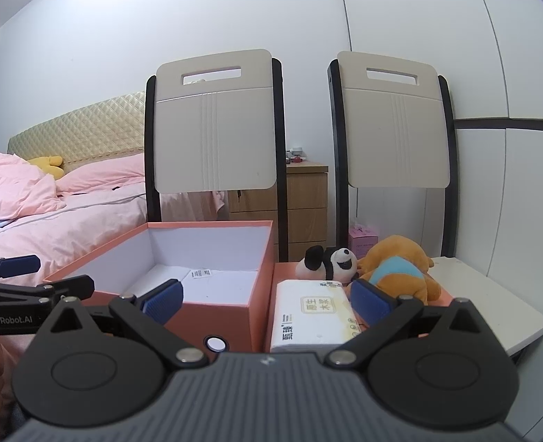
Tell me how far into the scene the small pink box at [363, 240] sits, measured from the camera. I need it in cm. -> 116.4
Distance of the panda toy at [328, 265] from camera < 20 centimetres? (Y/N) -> N
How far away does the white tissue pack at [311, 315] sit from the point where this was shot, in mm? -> 240
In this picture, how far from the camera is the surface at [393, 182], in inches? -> 21.3
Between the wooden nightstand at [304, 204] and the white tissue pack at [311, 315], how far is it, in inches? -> 31.2
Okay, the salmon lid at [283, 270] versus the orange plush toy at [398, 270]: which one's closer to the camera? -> orange plush toy
